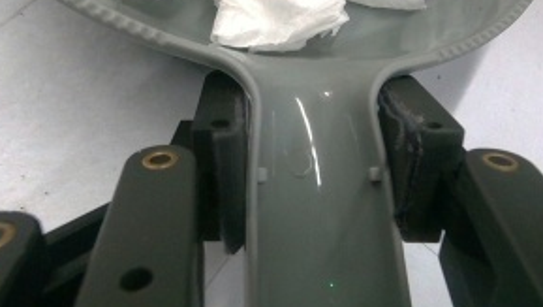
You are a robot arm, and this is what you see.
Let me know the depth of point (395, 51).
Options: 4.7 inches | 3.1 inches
4.7 inches

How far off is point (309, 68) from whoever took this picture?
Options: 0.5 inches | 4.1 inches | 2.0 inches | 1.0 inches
4.1 inches

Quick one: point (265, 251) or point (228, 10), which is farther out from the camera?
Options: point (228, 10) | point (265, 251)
point (228, 10)

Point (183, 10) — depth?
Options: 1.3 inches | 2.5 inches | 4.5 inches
4.5 inches

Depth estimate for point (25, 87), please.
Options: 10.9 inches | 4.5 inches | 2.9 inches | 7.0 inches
4.5 inches

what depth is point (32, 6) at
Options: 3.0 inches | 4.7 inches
4.7 inches

